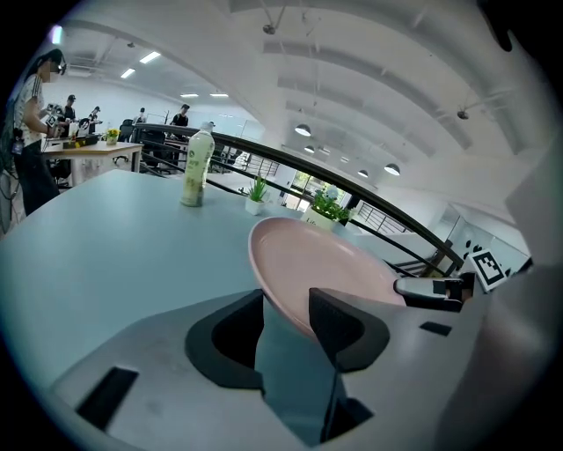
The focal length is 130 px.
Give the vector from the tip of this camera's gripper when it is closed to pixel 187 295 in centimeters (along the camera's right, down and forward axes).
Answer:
(-12.9, 3.7, 2.5)

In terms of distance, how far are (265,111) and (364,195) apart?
463.1 centimetres

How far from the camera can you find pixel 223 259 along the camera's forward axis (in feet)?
0.707

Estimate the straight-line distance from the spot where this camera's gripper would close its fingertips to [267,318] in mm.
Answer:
85

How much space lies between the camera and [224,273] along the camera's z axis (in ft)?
0.628

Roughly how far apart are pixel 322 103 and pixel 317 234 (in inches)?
200.77

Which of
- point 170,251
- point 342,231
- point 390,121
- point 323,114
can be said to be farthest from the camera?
point 323,114

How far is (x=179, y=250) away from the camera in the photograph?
0.185 meters

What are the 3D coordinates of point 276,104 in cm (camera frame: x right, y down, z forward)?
(-23.9, -403.5, 358.2)

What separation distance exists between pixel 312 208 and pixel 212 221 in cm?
32.7

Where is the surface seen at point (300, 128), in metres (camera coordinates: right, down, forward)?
(0.503, -2.898, 3.494)

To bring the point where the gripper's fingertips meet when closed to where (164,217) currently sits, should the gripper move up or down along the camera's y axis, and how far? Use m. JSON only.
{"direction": "up", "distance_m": 0.068}

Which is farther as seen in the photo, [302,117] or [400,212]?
[302,117]

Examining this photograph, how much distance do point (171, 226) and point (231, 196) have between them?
28.2cm

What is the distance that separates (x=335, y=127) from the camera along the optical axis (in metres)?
4.134

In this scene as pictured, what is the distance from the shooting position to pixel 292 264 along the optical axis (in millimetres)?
150

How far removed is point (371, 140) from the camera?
149.45 inches

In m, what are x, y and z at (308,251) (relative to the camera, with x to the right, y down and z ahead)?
(0.034, 0.038, 0.179)

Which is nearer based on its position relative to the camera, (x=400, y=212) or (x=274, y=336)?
(x=274, y=336)

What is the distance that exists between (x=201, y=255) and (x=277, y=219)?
0.146 meters

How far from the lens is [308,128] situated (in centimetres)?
349.0

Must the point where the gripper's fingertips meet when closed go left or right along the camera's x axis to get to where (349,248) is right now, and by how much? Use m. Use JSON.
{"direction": "right", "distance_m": 0.101}

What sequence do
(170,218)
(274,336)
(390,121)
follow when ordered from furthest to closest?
(390,121) → (170,218) → (274,336)

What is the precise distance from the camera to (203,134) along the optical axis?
9.96 inches

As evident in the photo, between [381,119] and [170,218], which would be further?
[381,119]

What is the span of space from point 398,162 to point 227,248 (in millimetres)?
6300

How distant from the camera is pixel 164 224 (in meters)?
0.216
